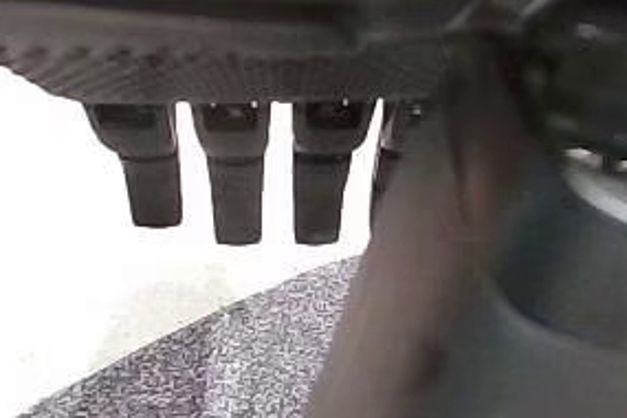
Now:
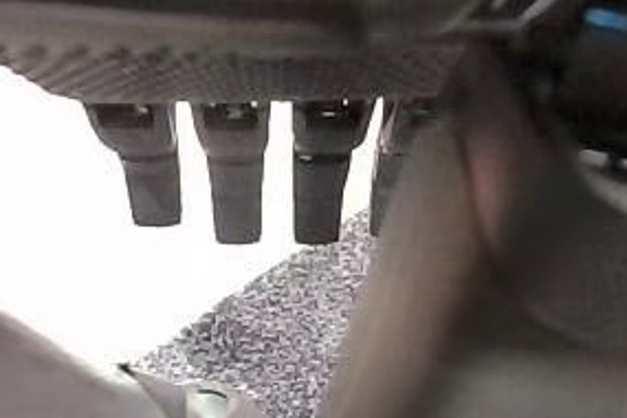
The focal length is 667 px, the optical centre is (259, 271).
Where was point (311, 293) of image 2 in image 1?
[112, 402]
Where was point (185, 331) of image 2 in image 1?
out of view
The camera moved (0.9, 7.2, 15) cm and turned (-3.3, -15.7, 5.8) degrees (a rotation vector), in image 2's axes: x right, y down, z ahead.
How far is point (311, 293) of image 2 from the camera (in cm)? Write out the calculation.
Same point in image 1: (112, 402)
Lens distortion: small
Without the rotation = (112, 402) rotated by (3.3, 15.7, -5.8) degrees = (309, 365)
Parallax in y = 365 − 293 = 72 px
Pixels from centre = 365 − 271 = 94 px
Depth = (focal length × move down − pixels from centre × move ahead) ÷ parallax = (667 × 7.2 − 94 × 15) ÷ 72 = (4802.4 − 1410) ÷ 72 = 3392.4 ÷ 72 = 47.1 cm
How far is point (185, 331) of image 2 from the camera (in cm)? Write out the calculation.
Same point in image 1: out of view, so can't triangulate
Depth ≈ 48.0 cm
